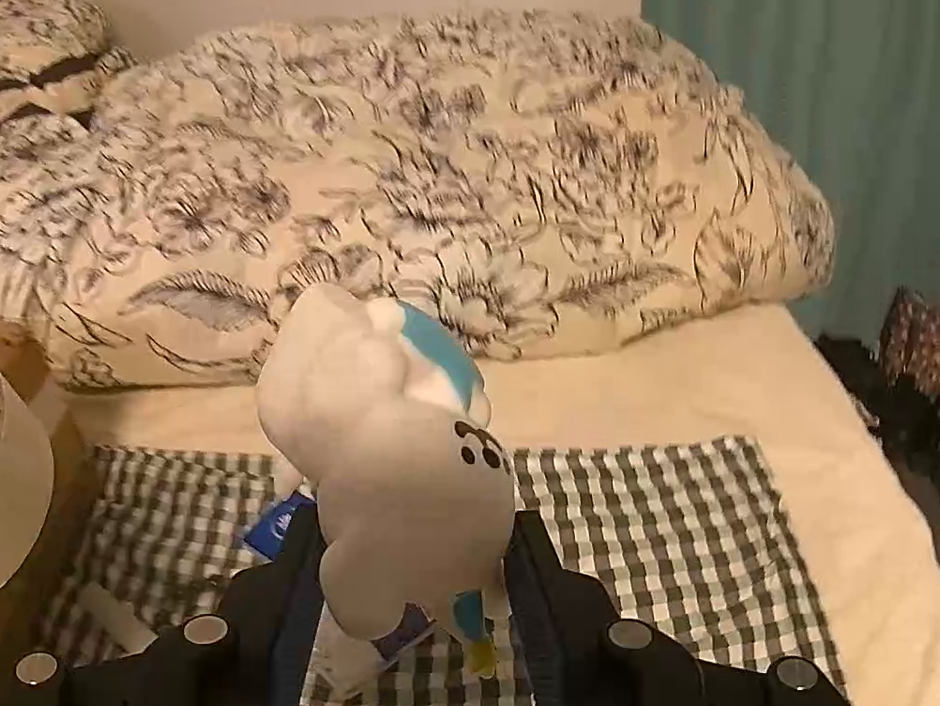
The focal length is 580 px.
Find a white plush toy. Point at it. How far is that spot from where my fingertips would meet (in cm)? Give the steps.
Where the fingertips would meet: pixel (422, 533), depth ~ 12.9 cm
White plush toy: pixel (373, 406), depth ~ 10.4 cm
Forward = object depth - fingertip depth = 10.4 - 12.9 = -2.5 cm
Right of the fingertips ~ -0.9 cm
Down from the fingertips ~ -3.1 cm
Distance = sqrt(forward**2 + right**2 + down**2) = sqrt((-2.5)**2 + (-0.9)**2 + (-3.1)**2) = 4.1 cm
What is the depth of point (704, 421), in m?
0.41
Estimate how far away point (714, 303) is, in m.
0.49
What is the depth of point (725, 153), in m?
0.51
